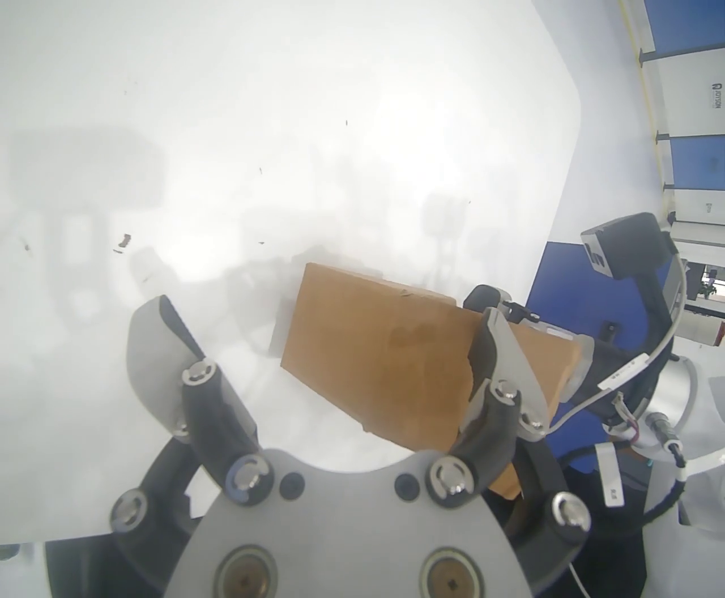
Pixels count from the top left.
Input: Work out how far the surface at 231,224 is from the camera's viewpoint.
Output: 17.4 cm
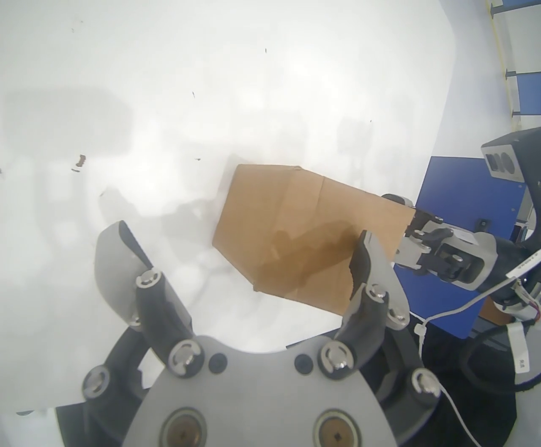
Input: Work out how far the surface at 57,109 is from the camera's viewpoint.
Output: 11.1 cm
